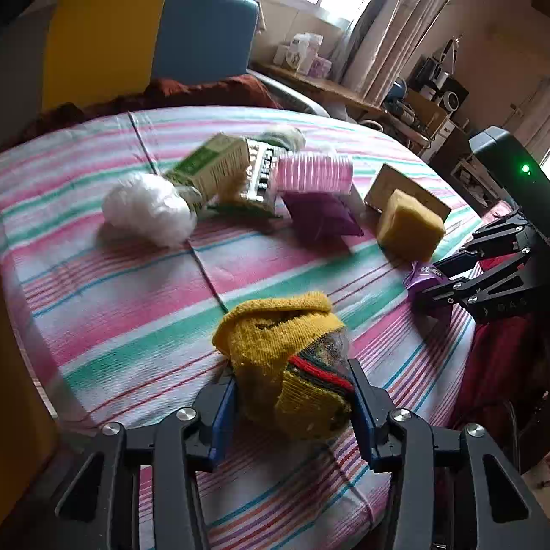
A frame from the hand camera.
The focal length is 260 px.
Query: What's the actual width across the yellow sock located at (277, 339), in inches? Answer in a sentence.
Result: The yellow sock located at (277, 339) has a width of 1.8 inches.
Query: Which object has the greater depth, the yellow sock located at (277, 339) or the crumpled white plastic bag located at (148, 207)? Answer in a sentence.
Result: Comparing how far the yellow sock located at (277, 339) and the crumpled white plastic bag located at (148, 207) are from the camera, the farther is the crumpled white plastic bag.
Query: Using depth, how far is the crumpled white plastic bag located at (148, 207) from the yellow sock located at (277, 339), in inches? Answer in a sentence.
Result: The direct distance between the crumpled white plastic bag located at (148, 207) and the yellow sock located at (277, 339) works out to 4.7 inches.
